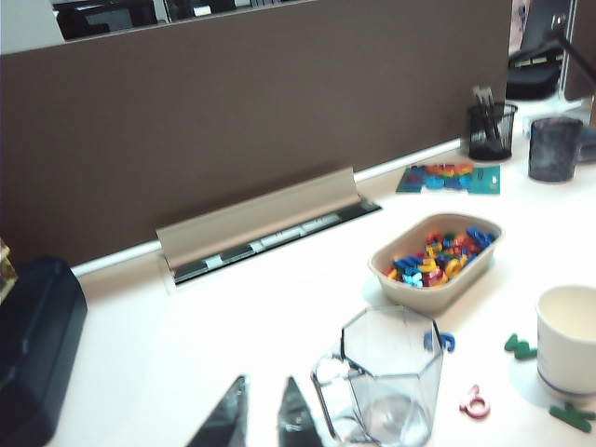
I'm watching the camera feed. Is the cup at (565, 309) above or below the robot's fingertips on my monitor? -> above
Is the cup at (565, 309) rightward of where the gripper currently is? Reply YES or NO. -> YES
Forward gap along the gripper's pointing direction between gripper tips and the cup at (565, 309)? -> 0.239 meters
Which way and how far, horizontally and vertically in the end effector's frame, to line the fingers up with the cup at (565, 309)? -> 0.244 meters to the right, 0.176 meters down
